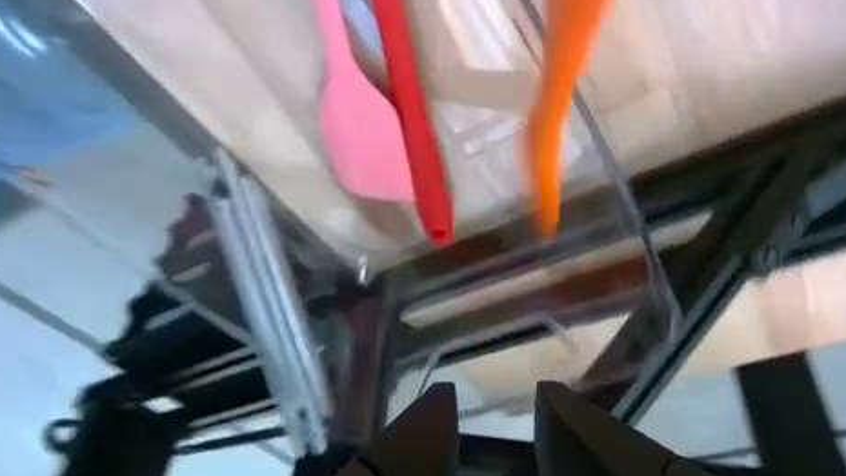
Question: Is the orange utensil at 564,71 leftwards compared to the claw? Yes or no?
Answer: no

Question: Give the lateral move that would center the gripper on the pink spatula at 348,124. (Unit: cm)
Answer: left: 5.5 cm

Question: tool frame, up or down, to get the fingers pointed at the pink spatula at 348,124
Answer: up

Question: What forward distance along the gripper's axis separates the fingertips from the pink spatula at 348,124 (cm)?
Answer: about 17.1 cm

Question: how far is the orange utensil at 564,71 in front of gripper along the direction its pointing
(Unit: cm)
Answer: about 15.8 cm

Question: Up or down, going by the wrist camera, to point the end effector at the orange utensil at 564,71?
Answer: up

